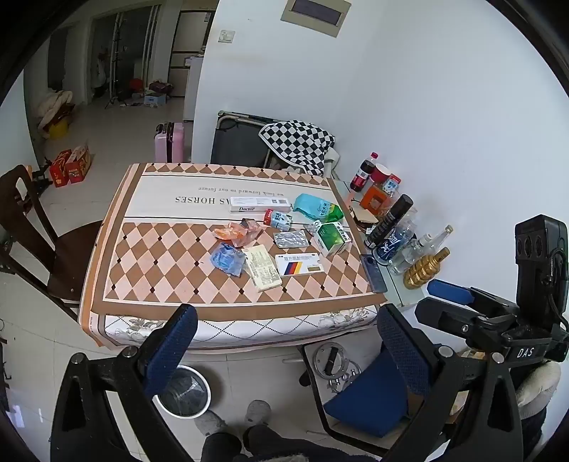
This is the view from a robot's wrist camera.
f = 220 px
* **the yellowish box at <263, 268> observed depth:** 59.8cm
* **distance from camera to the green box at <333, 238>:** 67.8cm
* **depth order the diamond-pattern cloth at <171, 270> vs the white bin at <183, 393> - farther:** the white bin
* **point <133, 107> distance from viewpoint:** 239.2cm
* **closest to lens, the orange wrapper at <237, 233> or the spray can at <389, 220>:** the orange wrapper
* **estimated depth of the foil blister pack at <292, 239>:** 71.0cm
